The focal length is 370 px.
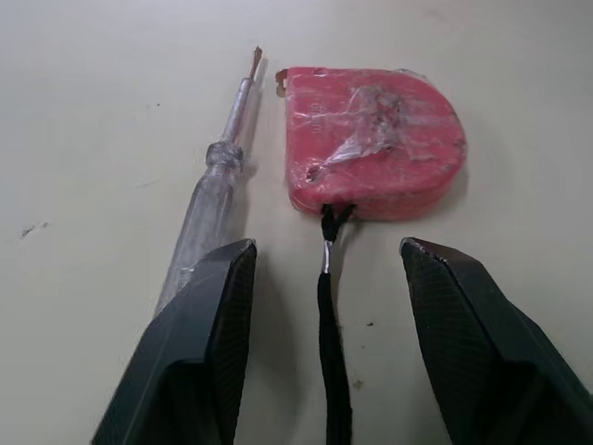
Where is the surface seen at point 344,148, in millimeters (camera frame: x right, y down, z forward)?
(14, -22, 113)

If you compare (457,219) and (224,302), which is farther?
(457,219)

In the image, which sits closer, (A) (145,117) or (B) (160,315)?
(B) (160,315)

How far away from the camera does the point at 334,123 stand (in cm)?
11.8

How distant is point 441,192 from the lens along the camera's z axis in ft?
0.373

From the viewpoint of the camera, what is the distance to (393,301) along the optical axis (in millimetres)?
100

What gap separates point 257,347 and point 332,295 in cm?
2.5

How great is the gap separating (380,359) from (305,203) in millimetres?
48

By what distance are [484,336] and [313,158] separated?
69 mm

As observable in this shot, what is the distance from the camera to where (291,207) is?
11.8 centimetres

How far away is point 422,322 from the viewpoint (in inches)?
3.75

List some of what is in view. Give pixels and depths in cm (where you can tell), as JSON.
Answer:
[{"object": "clear-handled screwdriver", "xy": [208, 223]}, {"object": "pink tape measure", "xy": [375, 149], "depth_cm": 11.2}]

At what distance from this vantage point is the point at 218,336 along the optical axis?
0.063 meters

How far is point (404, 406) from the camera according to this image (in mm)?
85

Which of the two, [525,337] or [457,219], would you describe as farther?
[457,219]

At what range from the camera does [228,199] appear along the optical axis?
113 mm

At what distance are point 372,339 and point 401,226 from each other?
3.9 cm

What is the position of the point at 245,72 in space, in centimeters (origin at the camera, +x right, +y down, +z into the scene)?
(-2.2, -6.2, 15.3)
